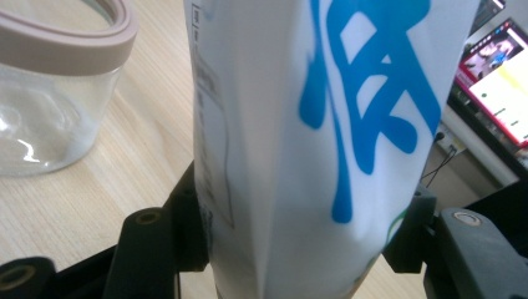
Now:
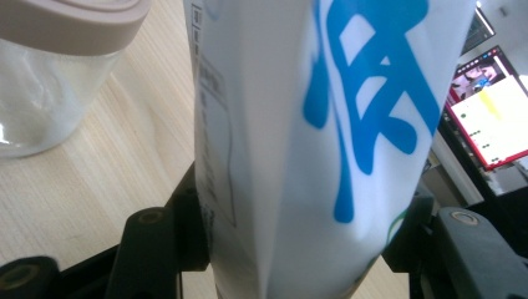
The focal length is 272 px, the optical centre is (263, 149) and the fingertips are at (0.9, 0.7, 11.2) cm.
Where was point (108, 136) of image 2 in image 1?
[122, 149]
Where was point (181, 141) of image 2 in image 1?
[187, 148]
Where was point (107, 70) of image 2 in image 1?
[111, 87]
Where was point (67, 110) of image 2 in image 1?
[83, 128]
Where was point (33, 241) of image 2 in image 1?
[65, 240]
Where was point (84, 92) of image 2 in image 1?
[93, 109]
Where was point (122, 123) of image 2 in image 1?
[133, 137]
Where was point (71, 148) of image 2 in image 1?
[90, 162]
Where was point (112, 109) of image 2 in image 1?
[123, 125]
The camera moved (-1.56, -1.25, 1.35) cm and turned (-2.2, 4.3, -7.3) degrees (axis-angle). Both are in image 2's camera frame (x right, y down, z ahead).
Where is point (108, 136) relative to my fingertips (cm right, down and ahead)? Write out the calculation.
In image 1: (122, 149)
Lens distortion: small
With the camera's turn undone = (122, 149) rotated by (2.2, -4.3, 7.3) degrees = (97, 118)
Parallax in y = 118 - 136 = -18 px
Pixels from centre = 118 - 149 = -31 px
Depth = (focal length · move down - pixels from centre · move ahead) / parallax = (272 · (-1.25) - (-31) · 1.35) / (-18) = (-340 - (-41.85)) / (-18) = -298.15 / (-18) = 16.6 cm
Right of the camera = (x - centre x) · depth / focal length = (108 - 263) · 16.6 / 272 = -9.5 cm
Down from the camera = (y - centre y) · depth / focal length = (136 - 149) · 16.6 / 272 = -0.8 cm
From the fingertips = (right, down, depth) - fingertips = (-9.5, -0.8, 16.6) - (0.9, 0.7, 11.2) = (-10.4, -1.5, 5.4) cm
Would closing now pinch that exact spot? no
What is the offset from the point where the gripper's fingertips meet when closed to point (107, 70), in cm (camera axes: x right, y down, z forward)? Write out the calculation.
In image 1: (111, 87)
Lens distortion: small
With the camera's turn undone = (111, 87) rotated by (2.2, -4.3, 7.3) degrees = (92, 51)
Parallax in y = 51 - 70 = -19 px
Pixels from centre = 51 - 149 = -98 px
Depth = (focal length · move down - pixels from centre · move ahead) / parallax = (272 · (-1.25) - (-98) · 1.35) / (-19) = (-340 - (-132.3)) / (-19) = -207.7 / (-19) = 10.9 cm
Right of the camera = (x - centre x) · depth / focal length = (107 - 263) · 10.9 / 272 = -6.3 cm
Down from the camera = (y - centre y) · depth / focal length = (70 - 149) · 10.9 / 272 = -3.2 cm
From the fingertips = (right, down, depth) - fingertips = (-6.3, -3.2, 10.9) - (0.9, 0.7, 11.2) = (-7.2, -3.9, -0.3) cm
Would closing now pinch that exact spot? no
